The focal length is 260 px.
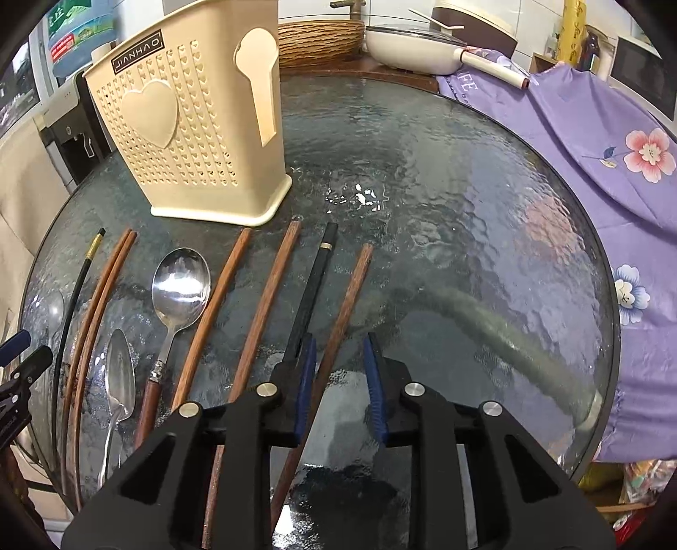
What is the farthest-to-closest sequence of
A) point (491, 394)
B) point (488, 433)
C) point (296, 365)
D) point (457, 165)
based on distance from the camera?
point (457, 165) > point (491, 394) > point (296, 365) > point (488, 433)

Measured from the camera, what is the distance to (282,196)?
19.7 centimetres

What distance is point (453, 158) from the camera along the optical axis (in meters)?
0.244

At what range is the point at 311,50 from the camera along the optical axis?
0.499 m

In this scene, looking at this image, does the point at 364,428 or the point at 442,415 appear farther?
the point at 364,428

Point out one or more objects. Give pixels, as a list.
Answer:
- round glass desk (487, 220)

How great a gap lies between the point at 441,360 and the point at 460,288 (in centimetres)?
5.0

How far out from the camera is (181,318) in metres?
0.131

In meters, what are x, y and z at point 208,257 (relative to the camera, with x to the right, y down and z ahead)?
(-0.091, -0.011, 0.167)

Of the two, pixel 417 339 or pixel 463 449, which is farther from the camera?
pixel 417 339

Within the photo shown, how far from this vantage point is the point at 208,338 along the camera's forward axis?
5.26 inches

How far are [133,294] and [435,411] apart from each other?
0.202 metres

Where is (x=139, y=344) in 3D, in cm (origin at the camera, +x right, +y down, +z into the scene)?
(-12.9, 4.6, 12.8)

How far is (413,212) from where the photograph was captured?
0.627ft

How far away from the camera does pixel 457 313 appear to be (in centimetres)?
14.3

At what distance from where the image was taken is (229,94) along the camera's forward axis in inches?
4.01

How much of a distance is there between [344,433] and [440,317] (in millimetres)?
82

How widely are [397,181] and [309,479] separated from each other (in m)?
0.225
